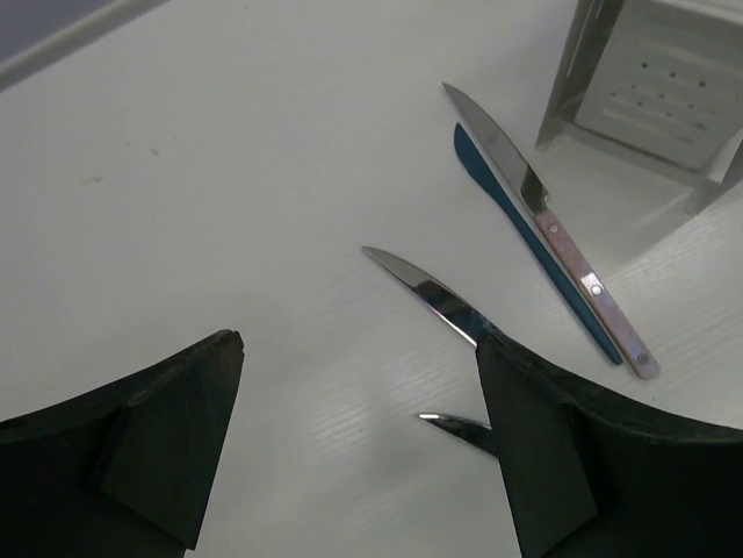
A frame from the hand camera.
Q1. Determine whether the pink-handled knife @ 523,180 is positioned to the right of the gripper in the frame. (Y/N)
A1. Y

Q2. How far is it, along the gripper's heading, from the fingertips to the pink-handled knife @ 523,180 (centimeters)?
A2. 15.9 cm

